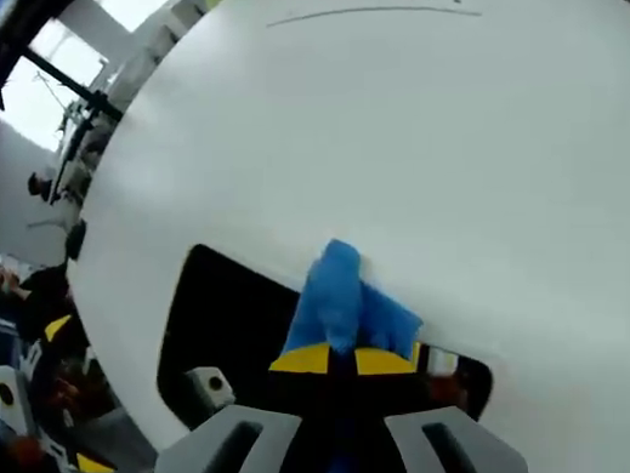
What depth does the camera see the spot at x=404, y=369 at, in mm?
It's 83 mm away.
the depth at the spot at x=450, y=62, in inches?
The depth is 6.1 in.
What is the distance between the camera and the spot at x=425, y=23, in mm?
Roughly 177 mm.
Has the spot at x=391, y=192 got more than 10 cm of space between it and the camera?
yes
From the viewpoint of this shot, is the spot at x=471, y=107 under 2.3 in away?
no
